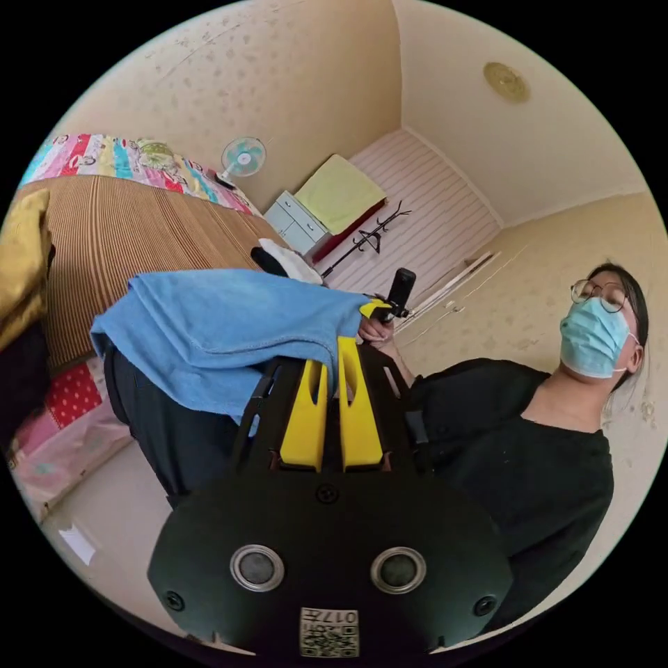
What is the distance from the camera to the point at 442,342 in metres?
1.600

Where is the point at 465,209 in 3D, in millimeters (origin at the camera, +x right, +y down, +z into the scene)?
(2476, -2568, 2802)

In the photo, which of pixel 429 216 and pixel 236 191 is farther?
pixel 429 216

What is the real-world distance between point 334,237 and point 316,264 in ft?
2.220

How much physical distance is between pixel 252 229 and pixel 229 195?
2.046 feet

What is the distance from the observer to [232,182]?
161.1 centimetres

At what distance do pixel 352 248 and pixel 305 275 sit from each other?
2.360 m

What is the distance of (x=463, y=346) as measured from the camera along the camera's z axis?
1311 mm

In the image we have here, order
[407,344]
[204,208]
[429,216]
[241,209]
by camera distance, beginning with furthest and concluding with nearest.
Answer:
[429,216] → [407,344] → [241,209] → [204,208]

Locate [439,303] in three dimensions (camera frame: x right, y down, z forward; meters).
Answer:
(1.365, -0.510, 2.418)

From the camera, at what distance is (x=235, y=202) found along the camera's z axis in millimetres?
1471

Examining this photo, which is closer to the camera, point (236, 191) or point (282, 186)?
point (236, 191)

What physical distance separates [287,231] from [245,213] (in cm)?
162.9

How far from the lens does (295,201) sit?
9.164ft

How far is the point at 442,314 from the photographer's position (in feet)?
6.689

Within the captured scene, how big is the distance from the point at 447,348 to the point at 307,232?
9.047ft

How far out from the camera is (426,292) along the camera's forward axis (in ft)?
11.433

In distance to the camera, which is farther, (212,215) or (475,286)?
(475,286)

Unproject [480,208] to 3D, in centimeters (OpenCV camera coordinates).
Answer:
(281.3, -263.0, 271.7)

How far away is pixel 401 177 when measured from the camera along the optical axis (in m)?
2.850

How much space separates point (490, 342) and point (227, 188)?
2.808 m

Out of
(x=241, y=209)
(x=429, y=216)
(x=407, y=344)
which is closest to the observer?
(x=241, y=209)

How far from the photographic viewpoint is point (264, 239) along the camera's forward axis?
4.138 feet
